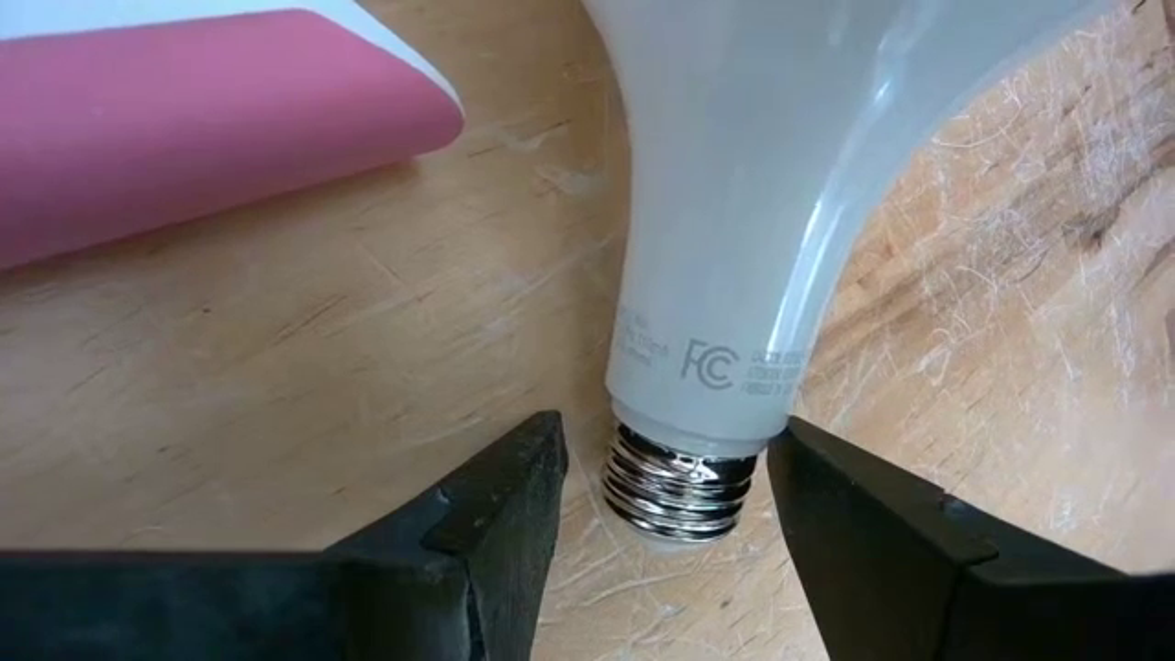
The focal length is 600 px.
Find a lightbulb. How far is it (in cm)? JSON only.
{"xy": [790, 92], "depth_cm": 7.9}
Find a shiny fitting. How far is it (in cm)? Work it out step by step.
Location: (674, 492)
Opposite edges: (604, 473), (740, 505)
Apparent span = √((740 − 604)² + (505 − 473)²) = 140 px
Real span ≈ 2.4 cm
Distance = focal length × real span / apparent span = 600 × 2.4 / 140 = 10.3 cm
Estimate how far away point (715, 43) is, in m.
0.079
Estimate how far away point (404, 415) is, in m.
0.096
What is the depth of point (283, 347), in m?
0.087
